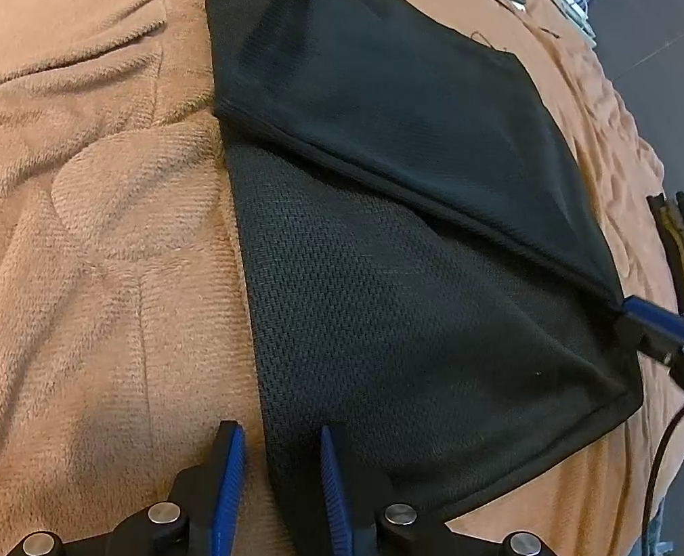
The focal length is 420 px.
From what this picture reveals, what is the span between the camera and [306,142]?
133 mm

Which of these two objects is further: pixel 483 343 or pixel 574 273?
pixel 574 273

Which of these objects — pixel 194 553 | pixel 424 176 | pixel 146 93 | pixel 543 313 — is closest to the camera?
pixel 194 553

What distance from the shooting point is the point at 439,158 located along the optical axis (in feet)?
0.508

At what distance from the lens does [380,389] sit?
117mm

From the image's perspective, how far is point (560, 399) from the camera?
0.168 meters

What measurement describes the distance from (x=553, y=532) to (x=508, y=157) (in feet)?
0.588

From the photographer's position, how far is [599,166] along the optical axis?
0.331m

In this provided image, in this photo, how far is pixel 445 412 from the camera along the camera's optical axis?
0.129m

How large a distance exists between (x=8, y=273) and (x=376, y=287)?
0.339ft

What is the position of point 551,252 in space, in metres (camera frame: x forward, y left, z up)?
(0.177, -0.099, 0.014)

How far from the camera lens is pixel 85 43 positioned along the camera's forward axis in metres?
0.117

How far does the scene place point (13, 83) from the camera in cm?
9.6

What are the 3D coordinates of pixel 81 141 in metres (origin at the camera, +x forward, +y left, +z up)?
(0.105, 0.078, 0.045)

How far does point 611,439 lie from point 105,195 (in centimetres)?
28.0

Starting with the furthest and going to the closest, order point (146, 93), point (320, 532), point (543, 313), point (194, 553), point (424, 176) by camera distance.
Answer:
point (543, 313) > point (424, 176) > point (146, 93) > point (320, 532) > point (194, 553)

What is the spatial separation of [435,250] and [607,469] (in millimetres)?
177

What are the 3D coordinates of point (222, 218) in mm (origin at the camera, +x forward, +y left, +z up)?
(122, 36, 19)

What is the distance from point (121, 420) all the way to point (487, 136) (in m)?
0.187

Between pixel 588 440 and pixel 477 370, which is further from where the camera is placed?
pixel 588 440

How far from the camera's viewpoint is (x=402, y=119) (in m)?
0.153

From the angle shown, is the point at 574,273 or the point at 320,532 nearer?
the point at 320,532

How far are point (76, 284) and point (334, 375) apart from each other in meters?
0.074
